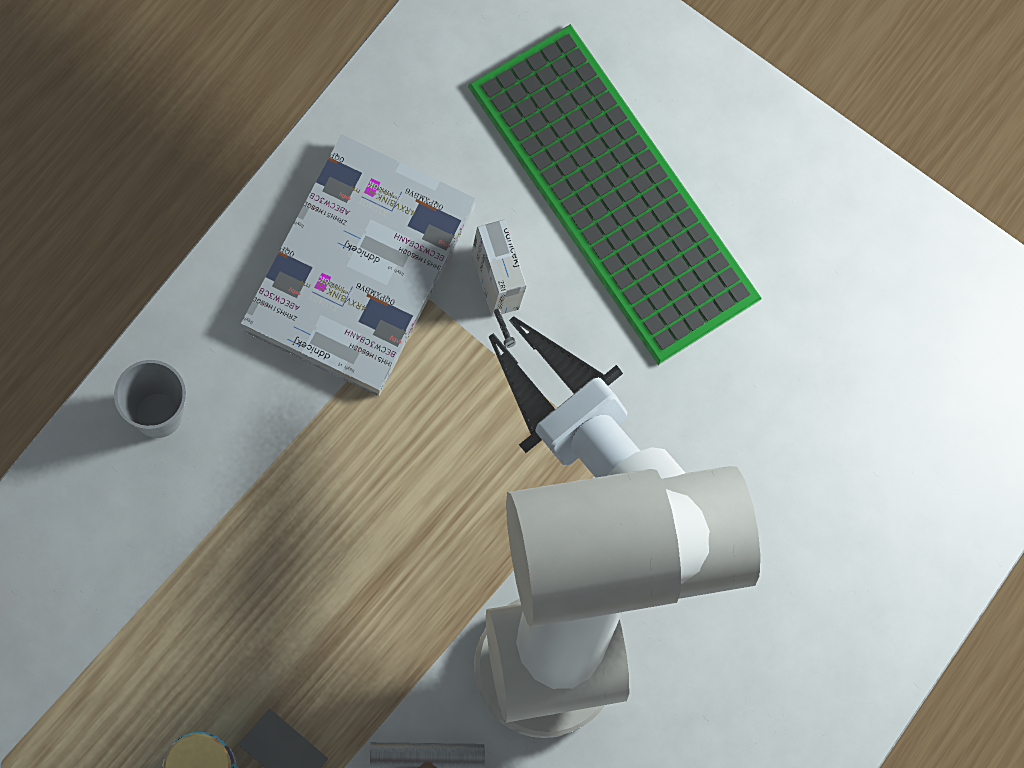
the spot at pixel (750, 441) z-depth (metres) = 2.0
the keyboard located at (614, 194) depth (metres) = 2.1
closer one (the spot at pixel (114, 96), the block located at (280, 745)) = block located at (280, 745)
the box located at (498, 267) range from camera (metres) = 2.0
